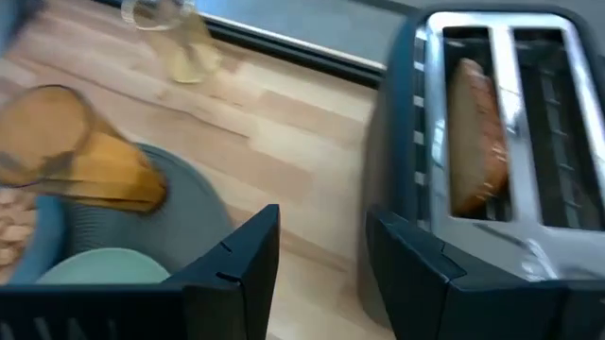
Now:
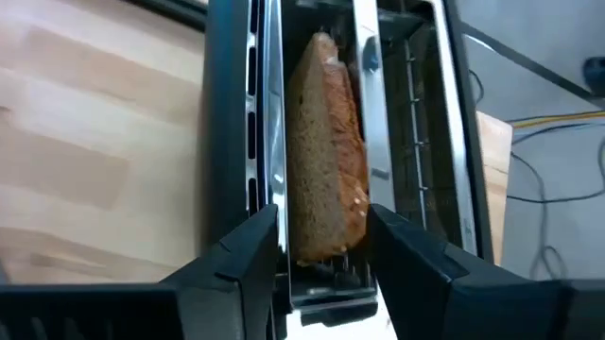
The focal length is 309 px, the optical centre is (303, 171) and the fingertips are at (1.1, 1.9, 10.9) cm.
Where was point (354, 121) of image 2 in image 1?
[494, 107]
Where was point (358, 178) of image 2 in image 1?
[497, 139]
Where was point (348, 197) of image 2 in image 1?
[488, 147]
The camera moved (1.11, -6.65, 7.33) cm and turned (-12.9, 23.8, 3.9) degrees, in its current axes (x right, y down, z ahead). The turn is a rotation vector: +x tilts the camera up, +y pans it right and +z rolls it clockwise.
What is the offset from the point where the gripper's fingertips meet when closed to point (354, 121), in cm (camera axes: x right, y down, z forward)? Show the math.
Same point in image 1: (494, 107)
Lens distortion: small
Corrected for the turn = (494, 107) rotated by (12.9, -23.8, -3.9) degrees = (347, 36)
Shift in y = 36 − 121 = -85 px
Pixels from centre = 36 − 171 = -135 px
Depth = (focal length × move down − pixels from centre × move ahead) ÷ shift = (309 × (-6.65) − (-135) × 7.33) ÷ (-85) = (-2054.85 − (-989.55)) ÷ (-85) = -1065.3 ÷ (-85) = 12.5 cm
Right of the camera = (x − centre x) × depth ÷ focal length = (354 − 303) × 12.5 ÷ 309 = 2.1 cm
Down from the camera = (y − centre y) × depth ÷ focal length = (121 − 171) × 12.5 ÷ 309 = -2.0 cm
From the fingertips = (right, down, depth) − fingertips = (2.1, -2.0, 12.5) − (1.1, 1.9, 10.9) = (1.0, -3.9, 1.6) cm
Would closing now pinch that exact spot? no
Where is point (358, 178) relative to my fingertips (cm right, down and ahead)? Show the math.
Same point in image 1: (497, 139)
Lens distortion: small
Corrected for the turn = (497, 139) rotated by (12.9, -23.8, -3.9) degrees = (349, 67)
Shift in y = 67 − 178 = -111 px
Pixels from centre = 67 − 171 = -104 px
Depth = (focal length × move down − pixels from centre × move ahead) ÷ shift = (309 × (-6.65) − (-104) × 7.33) ÷ (-111) = (-2054.85 − (-762.32)) ÷ (-111) = -1292.53 ÷ (-111) = 11.6 cm
Right of the camera = (x − centre x) × depth ÷ focal length = (358 − 303) × 11.6 ÷ 309 = 2.1 cm
Down from the camera = (y − centre y) × depth ÷ focal length = (178 − 171) × 11.6 ÷ 309 = 0.3 cm
From the fingertips = (right, down, depth) − fingertips = (2.1, 0.3, 11.6) − (1.1, 1.9, 10.9) = (1.0, -1.6, 0.7) cm
Would closing now pinch that exact spot? maybe
